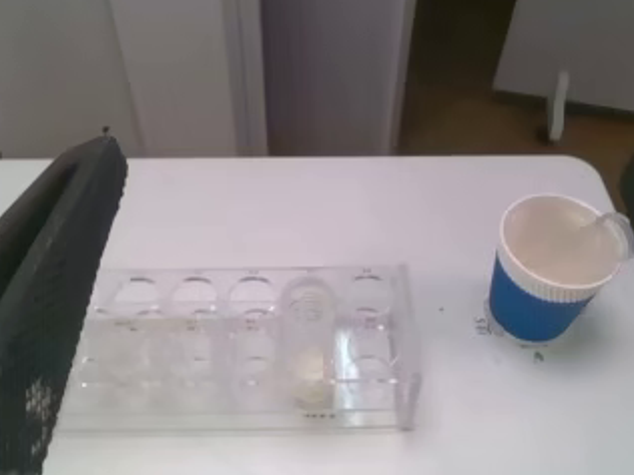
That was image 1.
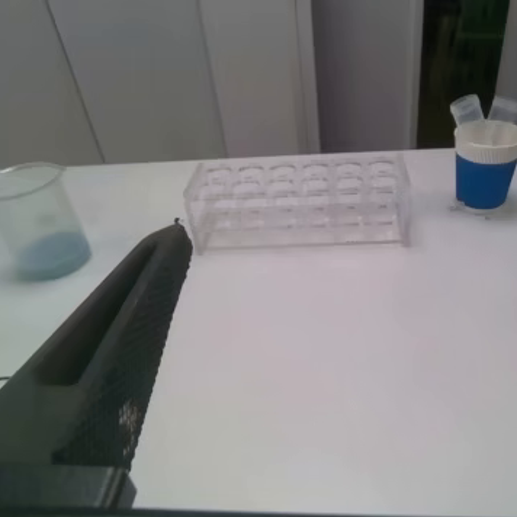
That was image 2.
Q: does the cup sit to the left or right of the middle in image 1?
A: Right
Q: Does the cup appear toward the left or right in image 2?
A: Left
